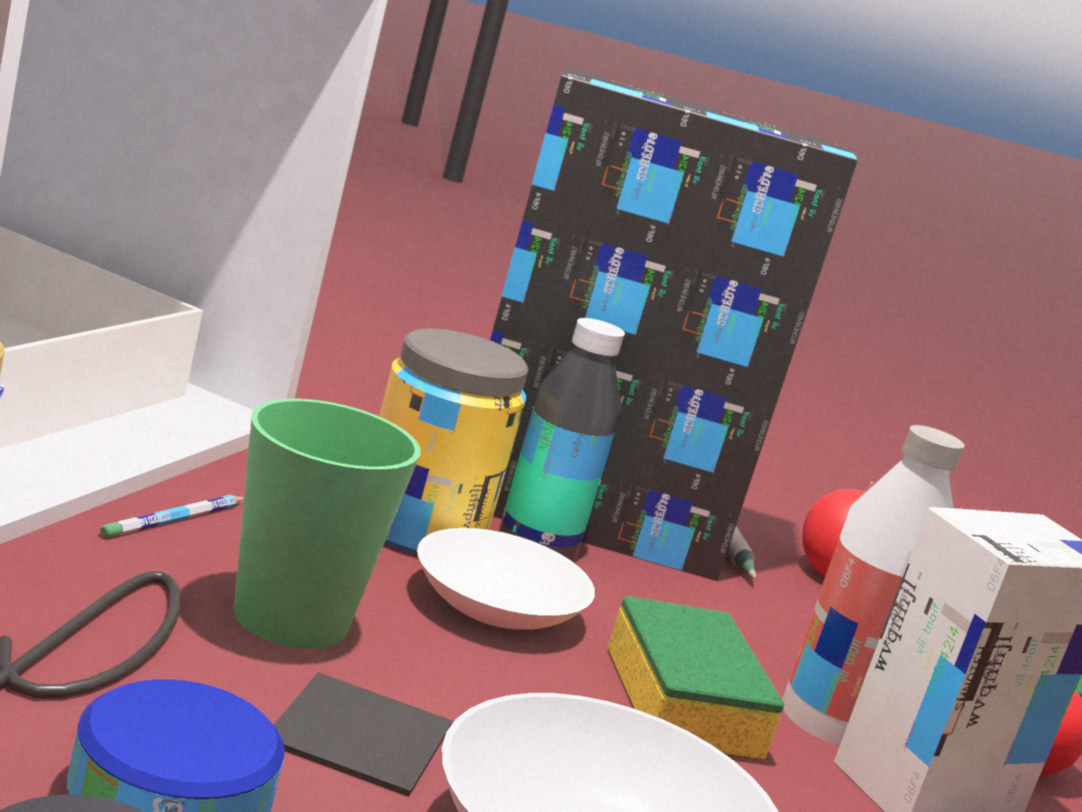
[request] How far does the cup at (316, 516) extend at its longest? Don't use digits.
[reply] Thirteen centimetres
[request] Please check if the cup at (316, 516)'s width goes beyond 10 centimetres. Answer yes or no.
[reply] No
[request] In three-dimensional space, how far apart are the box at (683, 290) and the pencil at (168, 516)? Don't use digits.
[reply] Thirty-five centimetres
